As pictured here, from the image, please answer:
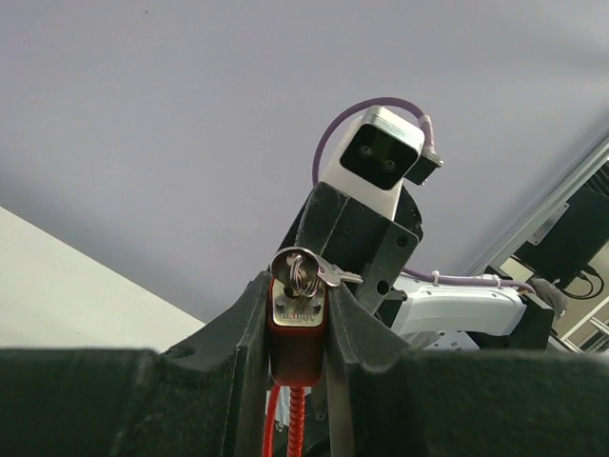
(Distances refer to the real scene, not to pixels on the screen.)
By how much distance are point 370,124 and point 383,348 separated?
17.4 cm

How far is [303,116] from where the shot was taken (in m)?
0.641

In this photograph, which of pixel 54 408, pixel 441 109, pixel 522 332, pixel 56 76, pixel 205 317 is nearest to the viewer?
pixel 54 408

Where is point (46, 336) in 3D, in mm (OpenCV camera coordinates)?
(-322, 127, 452)

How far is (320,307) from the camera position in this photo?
0.112 m

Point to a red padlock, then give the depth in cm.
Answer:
[297,328], 10.8 cm

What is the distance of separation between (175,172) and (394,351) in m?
0.639

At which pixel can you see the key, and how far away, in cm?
(304, 270), 11.7 cm

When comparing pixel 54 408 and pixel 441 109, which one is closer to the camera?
pixel 54 408

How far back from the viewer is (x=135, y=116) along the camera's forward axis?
23.92 inches

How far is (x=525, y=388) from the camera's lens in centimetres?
3.2

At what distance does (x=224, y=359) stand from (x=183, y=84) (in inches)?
24.55

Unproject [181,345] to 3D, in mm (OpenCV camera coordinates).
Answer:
(-27, 23, 78)

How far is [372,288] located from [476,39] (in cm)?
59.9

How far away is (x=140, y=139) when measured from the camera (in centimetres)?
62.2

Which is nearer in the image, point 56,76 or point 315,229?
point 315,229

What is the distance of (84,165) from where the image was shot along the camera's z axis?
62.4 cm

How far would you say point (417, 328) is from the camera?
39.1 cm

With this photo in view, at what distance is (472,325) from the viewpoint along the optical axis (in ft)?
1.384
